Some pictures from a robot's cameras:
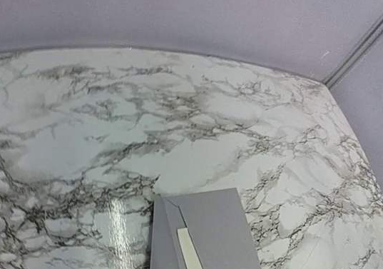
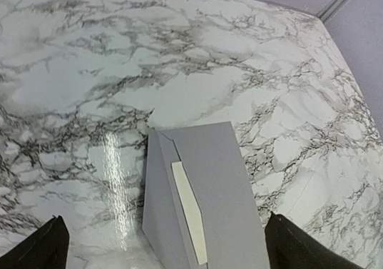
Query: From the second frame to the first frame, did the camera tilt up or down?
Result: up
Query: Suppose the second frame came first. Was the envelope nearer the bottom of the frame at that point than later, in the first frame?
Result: no
